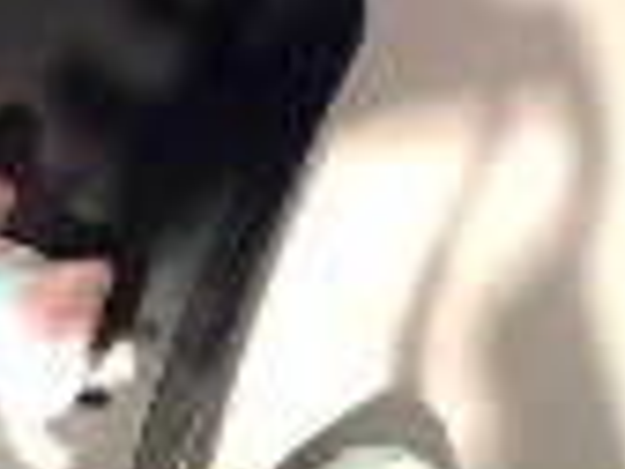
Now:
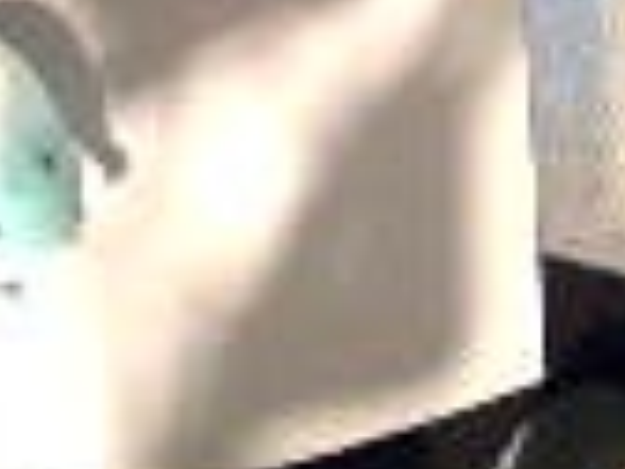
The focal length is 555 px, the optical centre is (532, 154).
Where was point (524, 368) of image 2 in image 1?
out of view
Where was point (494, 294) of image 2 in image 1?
out of view
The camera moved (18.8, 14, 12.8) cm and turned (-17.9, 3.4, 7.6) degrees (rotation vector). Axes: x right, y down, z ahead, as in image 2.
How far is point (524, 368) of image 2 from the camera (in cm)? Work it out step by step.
Same point in image 1: out of view, so can't triangulate
Depth by eye ≈ 43.1 cm
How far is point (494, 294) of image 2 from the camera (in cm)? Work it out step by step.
Same point in image 1: out of view, so can't triangulate
Depth by eye ≈ 41.4 cm
